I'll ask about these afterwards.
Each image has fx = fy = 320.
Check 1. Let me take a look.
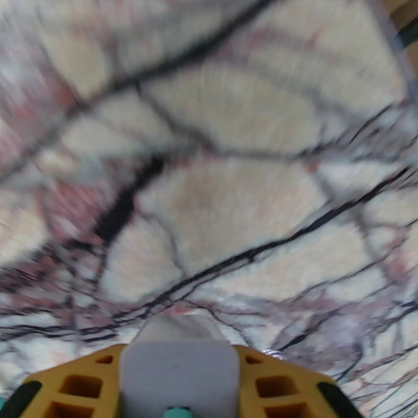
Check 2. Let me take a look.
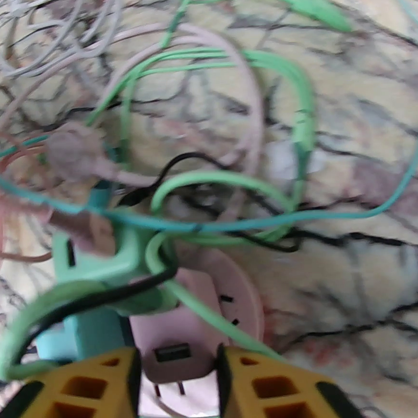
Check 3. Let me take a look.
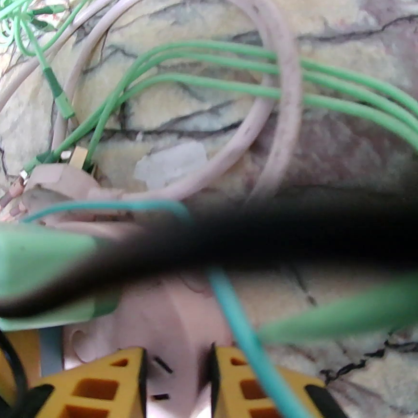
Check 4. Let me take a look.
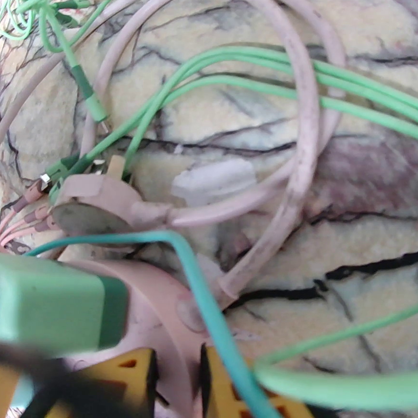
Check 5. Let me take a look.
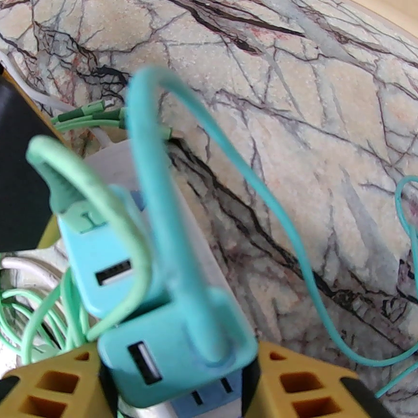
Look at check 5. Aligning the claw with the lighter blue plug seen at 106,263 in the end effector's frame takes 1 inch left and 1 inch up.
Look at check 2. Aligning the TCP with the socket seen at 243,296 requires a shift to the right.
